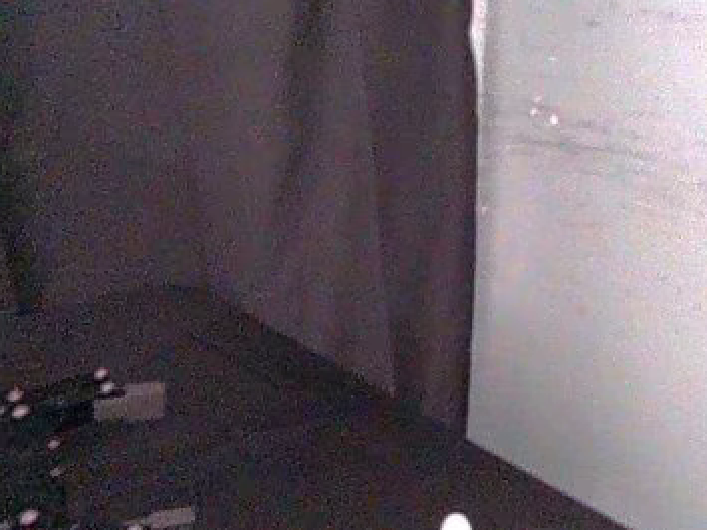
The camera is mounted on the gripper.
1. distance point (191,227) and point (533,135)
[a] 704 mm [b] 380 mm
b
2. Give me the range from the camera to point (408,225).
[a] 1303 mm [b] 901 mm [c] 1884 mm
b
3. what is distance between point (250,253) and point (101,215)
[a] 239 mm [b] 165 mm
b
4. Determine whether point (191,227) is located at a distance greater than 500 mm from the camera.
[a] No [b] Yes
b
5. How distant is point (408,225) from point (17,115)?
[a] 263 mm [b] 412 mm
b
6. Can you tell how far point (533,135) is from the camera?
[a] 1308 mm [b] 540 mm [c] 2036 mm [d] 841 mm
d
